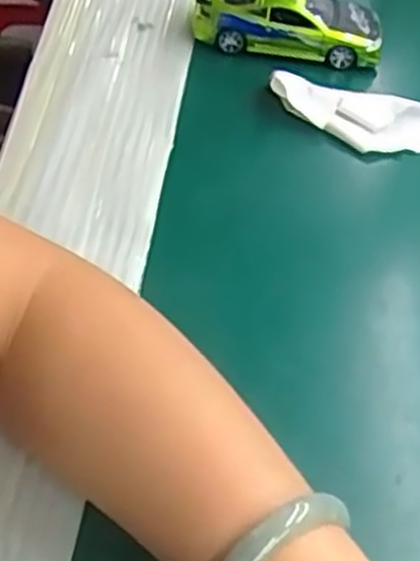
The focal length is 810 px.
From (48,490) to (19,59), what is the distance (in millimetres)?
852

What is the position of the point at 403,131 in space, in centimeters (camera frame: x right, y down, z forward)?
(12.1, -9.3, 49.9)

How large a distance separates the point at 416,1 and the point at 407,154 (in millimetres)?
215

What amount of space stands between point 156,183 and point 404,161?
0.511ft

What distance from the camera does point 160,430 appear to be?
290mm

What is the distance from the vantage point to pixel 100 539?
32.2cm

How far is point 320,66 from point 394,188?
10.8cm

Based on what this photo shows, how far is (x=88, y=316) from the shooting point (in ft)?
1.03

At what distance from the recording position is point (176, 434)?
290 mm

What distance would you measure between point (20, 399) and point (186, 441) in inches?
2.86

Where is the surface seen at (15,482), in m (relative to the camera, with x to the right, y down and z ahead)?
(-0.081, 0.084, 0.346)

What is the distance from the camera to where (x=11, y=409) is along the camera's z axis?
327 millimetres

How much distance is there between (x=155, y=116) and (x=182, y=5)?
13.5 cm

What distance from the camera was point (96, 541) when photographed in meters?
0.32

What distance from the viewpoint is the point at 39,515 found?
33.5 cm

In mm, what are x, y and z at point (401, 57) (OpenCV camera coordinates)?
(164, -191, 684)

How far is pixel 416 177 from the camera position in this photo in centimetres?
49.7

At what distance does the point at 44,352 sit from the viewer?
0.31 meters
